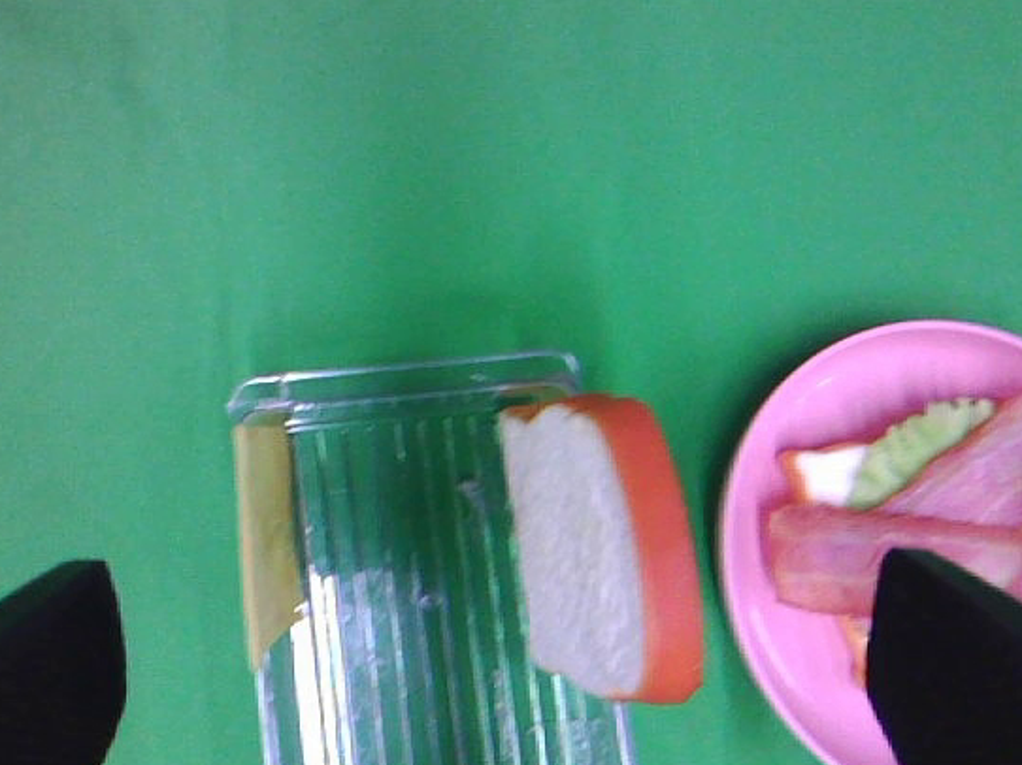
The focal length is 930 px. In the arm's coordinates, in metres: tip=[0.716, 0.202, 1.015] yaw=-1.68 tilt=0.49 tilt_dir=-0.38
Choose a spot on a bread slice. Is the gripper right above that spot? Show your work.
Bread slice: pixel (606, 556)
Spot straight below the gripper: (388, 517)
Error right in the image ≈ 0.062 m
Error up in the image ≈ -0.006 m
Image right, in the arm's axes = (cos(yaw), sin(yaw)) = (cos(-1.68), sin(-1.68)) = (-0.109, -0.994)
Image up, in the arm's axes = (-sin(yaw), cos(yaw)) = (0.994, -0.109)
Move = error right × image right + error up × image up = 0.062 × (-0.109, -0.994) + (-0.006) × (0.994, -0.109) = (-0.013, -0.061) m
New position = tip + move = (0.716, 0.202) + (-0.013, -0.061) = (0.703, 0.141) m
Length of the move = √((-0.013)² + (-0.061)²) = 0.062 m
Lined up (within 0.02 m)? 0.062 ≥ 0.02, so no
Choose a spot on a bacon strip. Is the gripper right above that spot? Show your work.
Bacon strip: pixel (828, 549)
Spot straight below the gripper: (388, 517)
Error right in the image ≈ 0.181 m
Error up in the image ≈ -0.010 m
Image right, in the arm's axes = (cos(yaw), sin(yaw)) = (cos(-1.68), sin(-1.68)) = (-0.109, -0.994)
Image up, in the arm's axes = (-sin(yaw), cos(yaw)) = (0.994, -0.109)
Move = error right × image right + error up × image up = 0.181 × (-0.109, -0.994) + (-0.010) × (0.994, -0.109) = (-0.030, -0.179) m
New position = tip + move = (0.716, 0.202) + (-0.030, -0.179) = (0.686, 0.023) m
Length of the move = √((-0.030)² + (-0.179)²) = 0.181 m
Lined up (within 0.02 m)? 0.181 ≥ 0.02, so no
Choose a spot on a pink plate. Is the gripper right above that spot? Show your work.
Pink plate: pixel (873, 377)
Spot straight below the gripper: (388, 517)
Error right in the image ≈ 0.216 m
Error up in the image ≈ 0.065 m
Image right, in the arm's axes = (cos(yaw), sin(yaw)) = (cos(-1.68), sin(-1.68)) = (-0.109, -0.994)
Image up, in the arm's axes = (-sin(yaw), cos(yaw)) = (0.994, -0.109)
Move = error right × image right + error up × image up = 0.216 × (-0.109, -0.994) + 0.065 × (0.994, -0.109) = (0.041, -0.222) m
New position = tip + move = (0.716, 0.202) + (0.041, -0.222) = (0.757, -0.020) m
Length of the move = √(0.041² + (-0.222)²) = 0.226 m
Lined up (within 0.02 m)? 0.226 ≥ 0.02, so no
